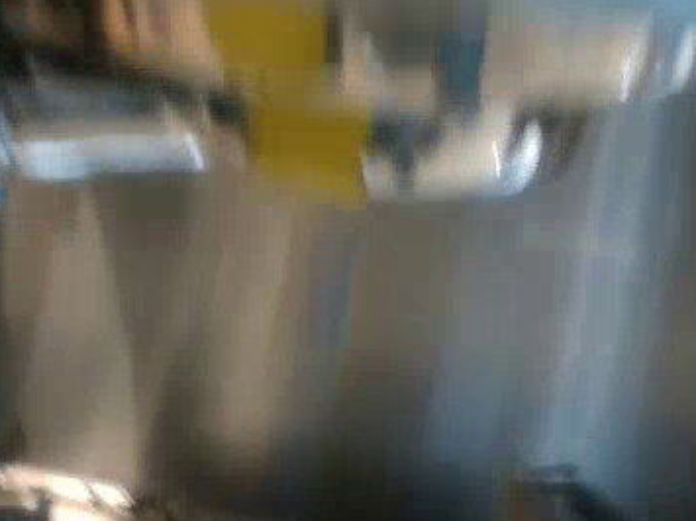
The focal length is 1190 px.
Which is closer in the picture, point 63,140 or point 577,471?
point 63,140

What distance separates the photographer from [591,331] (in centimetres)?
24.7

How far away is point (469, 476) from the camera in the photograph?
0.26 metres

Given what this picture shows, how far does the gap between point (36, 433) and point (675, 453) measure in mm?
144

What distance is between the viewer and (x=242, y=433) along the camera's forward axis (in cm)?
26.8

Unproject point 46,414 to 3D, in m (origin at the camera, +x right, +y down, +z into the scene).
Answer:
(-0.071, 0.036, 0.275)

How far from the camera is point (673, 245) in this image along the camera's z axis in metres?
0.24

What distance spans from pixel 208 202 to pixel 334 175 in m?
0.10

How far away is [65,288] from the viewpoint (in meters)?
0.26

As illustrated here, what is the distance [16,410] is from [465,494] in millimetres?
106

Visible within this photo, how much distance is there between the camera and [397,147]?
143mm

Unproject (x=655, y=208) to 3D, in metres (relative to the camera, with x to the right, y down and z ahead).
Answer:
(0.059, -0.010, 0.238)

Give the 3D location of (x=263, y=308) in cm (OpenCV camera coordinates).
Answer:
(-1.8, 1.0, 25.2)

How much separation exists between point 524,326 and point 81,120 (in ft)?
0.40

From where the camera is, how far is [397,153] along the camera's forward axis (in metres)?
0.14

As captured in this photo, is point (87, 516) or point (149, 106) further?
point (87, 516)

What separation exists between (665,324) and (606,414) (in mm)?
23

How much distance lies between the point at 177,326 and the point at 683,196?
0.347ft

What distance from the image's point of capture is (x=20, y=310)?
0.26 m

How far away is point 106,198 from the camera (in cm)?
24.3

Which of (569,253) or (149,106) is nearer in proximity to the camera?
(149,106)
